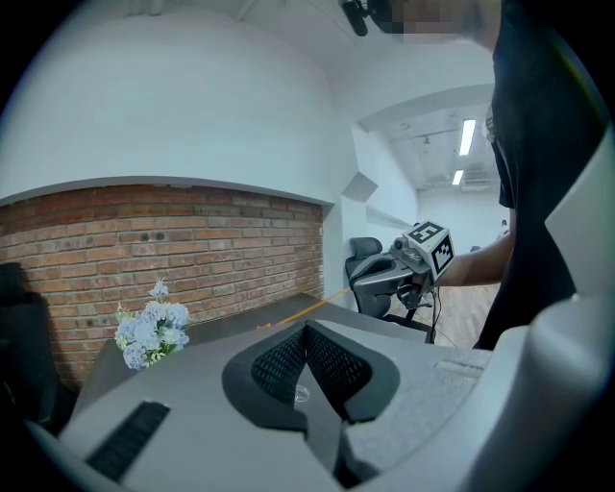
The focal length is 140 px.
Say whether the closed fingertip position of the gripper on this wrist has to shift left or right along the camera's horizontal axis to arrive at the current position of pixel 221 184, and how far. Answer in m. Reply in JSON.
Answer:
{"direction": "left", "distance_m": 0.403}

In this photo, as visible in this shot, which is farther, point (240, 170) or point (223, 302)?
point (223, 302)

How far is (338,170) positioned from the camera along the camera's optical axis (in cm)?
102.1

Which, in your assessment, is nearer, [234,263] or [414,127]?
[234,263]

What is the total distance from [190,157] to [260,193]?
0.426 meters

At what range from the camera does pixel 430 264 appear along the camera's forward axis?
18.9cm

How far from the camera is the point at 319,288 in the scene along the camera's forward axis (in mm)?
1189

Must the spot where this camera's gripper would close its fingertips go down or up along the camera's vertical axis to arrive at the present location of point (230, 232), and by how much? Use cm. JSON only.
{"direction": "up", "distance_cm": 11.9}

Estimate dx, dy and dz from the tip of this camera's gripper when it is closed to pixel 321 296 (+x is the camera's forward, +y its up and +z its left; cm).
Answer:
(109.8, -39.5, -11.3)

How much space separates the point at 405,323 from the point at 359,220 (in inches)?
38.07

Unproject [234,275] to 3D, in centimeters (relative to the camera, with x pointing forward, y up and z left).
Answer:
(72.2, -16.5, 38.8)

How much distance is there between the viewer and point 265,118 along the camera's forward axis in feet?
2.133

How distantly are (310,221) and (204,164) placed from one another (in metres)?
0.785

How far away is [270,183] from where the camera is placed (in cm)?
70.8

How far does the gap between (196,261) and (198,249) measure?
6.0 cm

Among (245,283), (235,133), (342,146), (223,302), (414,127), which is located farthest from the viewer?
(414,127)

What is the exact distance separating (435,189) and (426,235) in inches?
252.23

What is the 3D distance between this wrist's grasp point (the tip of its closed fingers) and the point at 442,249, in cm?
23.1

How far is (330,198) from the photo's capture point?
105.4 centimetres

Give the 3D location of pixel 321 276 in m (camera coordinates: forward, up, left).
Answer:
(1.203, -0.267, -0.118)

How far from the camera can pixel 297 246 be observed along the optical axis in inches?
40.05

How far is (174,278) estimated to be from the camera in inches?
20.32

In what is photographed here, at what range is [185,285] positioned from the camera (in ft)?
1.809

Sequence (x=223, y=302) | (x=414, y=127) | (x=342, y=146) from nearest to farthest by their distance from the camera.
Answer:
(x=223, y=302) < (x=342, y=146) < (x=414, y=127)

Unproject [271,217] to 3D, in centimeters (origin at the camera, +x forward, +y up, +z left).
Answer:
(87.2, 16.7, 22.2)

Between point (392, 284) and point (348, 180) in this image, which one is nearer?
point (392, 284)

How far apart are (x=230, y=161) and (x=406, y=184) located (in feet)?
14.211
